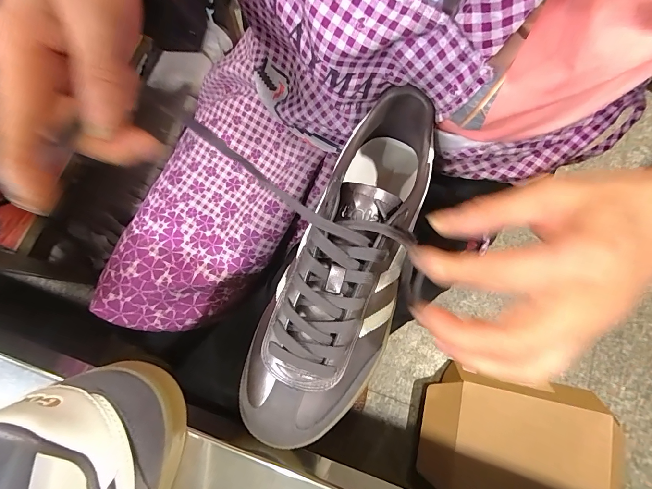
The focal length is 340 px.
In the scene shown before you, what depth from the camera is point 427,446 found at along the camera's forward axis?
79.9cm

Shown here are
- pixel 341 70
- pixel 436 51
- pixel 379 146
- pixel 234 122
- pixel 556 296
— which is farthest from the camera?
pixel 234 122

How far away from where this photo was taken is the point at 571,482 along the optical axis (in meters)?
0.756

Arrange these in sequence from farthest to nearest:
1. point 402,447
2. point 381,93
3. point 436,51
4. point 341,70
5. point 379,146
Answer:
point 402,447
point 379,146
point 381,93
point 341,70
point 436,51

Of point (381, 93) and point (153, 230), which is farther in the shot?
point (153, 230)

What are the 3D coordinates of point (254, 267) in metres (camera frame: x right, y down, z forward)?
(-0.081, 0.026, 0.380)

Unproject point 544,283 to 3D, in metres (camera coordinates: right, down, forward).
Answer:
(0.094, 0.017, 0.145)

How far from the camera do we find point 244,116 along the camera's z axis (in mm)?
361

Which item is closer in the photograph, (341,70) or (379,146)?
(341,70)

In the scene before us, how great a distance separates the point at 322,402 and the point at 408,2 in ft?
0.827

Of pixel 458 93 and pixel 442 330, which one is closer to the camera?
pixel 442 330

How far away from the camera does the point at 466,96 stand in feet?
0.670

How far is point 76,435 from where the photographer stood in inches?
5.75

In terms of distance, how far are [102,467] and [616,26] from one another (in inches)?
12.38

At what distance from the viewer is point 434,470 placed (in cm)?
76.9

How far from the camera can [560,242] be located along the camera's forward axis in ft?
0.478

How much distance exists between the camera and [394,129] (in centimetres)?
28.2

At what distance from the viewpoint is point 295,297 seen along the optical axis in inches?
8.58

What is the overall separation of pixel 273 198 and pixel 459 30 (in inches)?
8.63

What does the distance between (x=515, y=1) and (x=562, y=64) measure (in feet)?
0.139

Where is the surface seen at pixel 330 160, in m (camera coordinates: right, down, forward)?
(0.004, -0.083, 0.331)

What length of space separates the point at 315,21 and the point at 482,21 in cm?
9.2

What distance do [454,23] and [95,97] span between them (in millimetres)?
187
